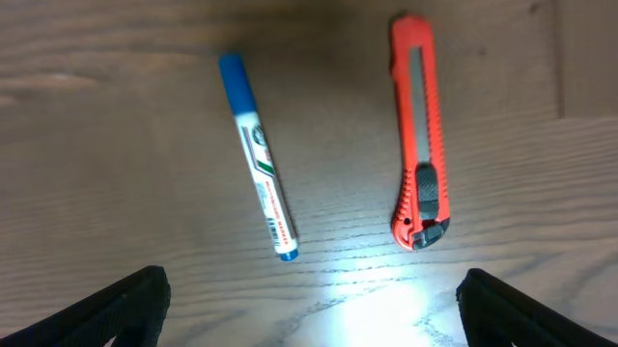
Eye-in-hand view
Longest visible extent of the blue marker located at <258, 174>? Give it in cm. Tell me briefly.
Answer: Around 13.6 centimetres, longest side.
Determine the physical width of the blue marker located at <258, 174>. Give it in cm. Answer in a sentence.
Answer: It measures about 1.6 centimetres.
